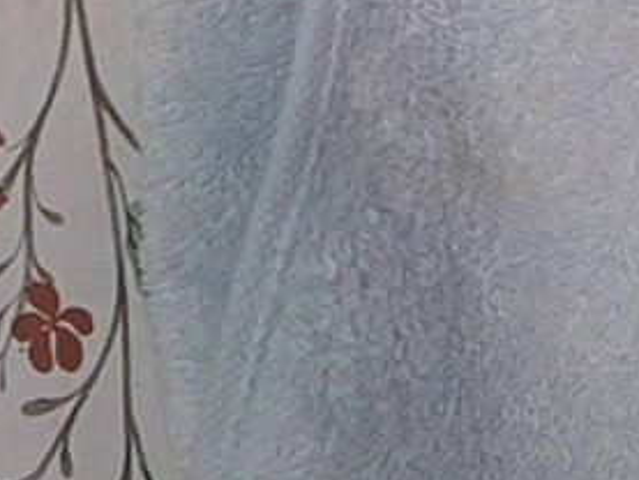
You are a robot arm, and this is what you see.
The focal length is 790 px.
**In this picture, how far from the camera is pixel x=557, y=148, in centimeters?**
approximately 11.6cm

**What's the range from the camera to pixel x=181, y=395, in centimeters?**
approximately 11.9cm

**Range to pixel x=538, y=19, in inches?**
approximately 4.7in

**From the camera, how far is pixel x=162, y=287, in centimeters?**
approximately 12.3cm

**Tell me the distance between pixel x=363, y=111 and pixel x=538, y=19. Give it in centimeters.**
approximately 3.3cm

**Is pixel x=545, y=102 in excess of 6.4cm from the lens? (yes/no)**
yes

